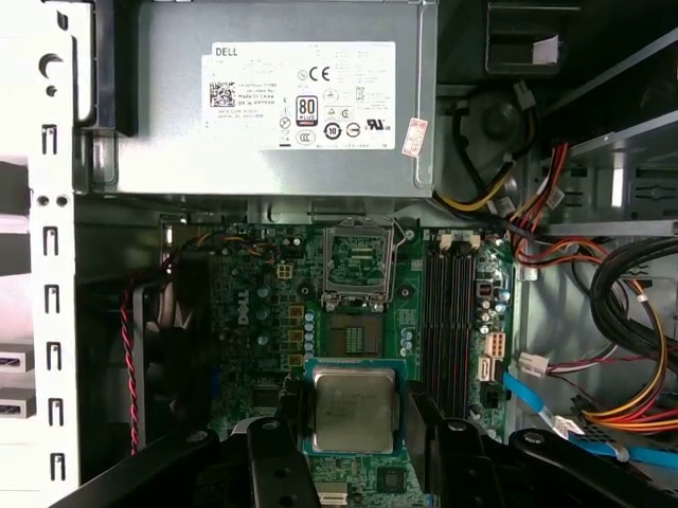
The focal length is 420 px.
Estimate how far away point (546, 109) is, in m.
0.299
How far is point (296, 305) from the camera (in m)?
0.312
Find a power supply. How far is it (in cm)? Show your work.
Pixel: (266, 105)
Endpoints: (138, 94), (434, 99)
Apparent size = sqrt((434 - 138)^2 + (99 - 94)^2) = 296 px
Physical size ≈ 11.9 cm
Distance from the camera = focal length * physical size / apparent size = 420 * 11.9 / 296 = 16.9 cm
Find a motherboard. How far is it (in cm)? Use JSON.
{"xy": [254, 319], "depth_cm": 31.7}
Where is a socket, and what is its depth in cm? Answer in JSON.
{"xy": [361, 259], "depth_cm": 31.3}
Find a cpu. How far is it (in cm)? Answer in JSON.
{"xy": [352, 414], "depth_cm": 15.5}
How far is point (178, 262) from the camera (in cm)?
25.8
